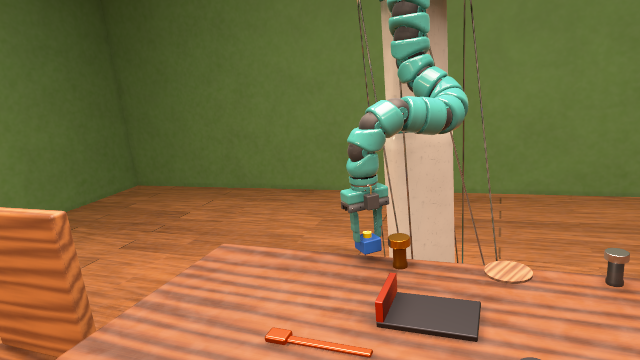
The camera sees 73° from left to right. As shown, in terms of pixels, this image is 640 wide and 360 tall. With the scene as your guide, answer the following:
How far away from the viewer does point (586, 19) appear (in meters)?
3.31

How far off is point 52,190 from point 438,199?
4.32m

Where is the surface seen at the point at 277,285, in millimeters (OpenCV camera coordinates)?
(-99, 247, 1011)

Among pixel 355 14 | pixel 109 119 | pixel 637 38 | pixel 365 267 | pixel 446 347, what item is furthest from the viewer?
pixel 109 119

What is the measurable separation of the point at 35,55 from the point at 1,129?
83.2 cm

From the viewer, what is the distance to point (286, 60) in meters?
4.32

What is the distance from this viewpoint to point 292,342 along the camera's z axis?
2.576ft

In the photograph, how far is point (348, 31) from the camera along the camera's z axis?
13.169 ft

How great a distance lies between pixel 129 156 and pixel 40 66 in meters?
1.42

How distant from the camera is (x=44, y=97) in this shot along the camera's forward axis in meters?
4.40

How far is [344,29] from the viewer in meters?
4.02

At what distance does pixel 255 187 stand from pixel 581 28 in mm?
3388

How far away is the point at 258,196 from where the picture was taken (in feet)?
14.88

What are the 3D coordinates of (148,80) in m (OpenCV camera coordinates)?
(-2.001, -1.161, 5.042)

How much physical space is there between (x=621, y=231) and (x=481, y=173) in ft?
4.01

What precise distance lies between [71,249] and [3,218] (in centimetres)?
21.6

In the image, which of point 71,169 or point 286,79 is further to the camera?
point 71,169

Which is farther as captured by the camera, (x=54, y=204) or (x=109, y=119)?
(x=109, y=119)

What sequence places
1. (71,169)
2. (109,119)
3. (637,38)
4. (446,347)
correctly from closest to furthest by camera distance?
(446,347)
(637,38)
(71,169)
(109,119)

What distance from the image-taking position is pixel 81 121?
15.725 ft

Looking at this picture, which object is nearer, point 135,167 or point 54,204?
point 54,204

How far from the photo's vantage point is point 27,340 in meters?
1.30

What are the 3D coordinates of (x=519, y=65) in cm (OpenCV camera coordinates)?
(164.3, -94.3, 355.9)
